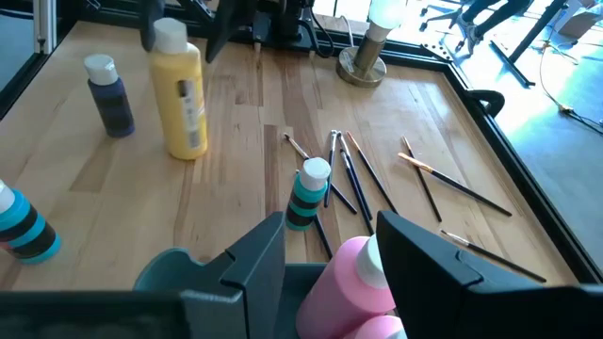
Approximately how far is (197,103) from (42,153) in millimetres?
194

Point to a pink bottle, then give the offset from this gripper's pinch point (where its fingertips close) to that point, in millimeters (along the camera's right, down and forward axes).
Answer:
(350,279), offset (15, 48, 74)

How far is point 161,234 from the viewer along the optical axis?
32.0 centimetres

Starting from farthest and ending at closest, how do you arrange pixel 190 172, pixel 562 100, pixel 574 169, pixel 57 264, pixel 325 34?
pixel 562 100 > pixel 574 169 > pixel 325 34 > pixel 190 172 > pixel 57 264

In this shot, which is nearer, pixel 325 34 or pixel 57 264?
pixel 57 264

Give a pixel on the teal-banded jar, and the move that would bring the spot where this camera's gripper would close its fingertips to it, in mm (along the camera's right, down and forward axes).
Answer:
(308,194), offset (-10, 6, 193)

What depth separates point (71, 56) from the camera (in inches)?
18.13

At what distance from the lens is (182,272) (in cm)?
25.1

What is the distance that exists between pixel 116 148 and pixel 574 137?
2.99m

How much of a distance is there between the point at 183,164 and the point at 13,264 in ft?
0.59

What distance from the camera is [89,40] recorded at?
1.613 ft

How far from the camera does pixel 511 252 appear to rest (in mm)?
402

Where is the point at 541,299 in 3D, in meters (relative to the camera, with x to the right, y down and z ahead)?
(0.032, 0.018, 0.042)

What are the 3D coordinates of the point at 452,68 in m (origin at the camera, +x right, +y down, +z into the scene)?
(0.319, -0.224, 0.671)

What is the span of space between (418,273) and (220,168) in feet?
1.13

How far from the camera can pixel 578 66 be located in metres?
3.22

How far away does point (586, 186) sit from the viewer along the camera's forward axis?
1.96m

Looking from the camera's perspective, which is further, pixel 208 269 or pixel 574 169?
pixel 574 169

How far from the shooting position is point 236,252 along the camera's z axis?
0.237 feet
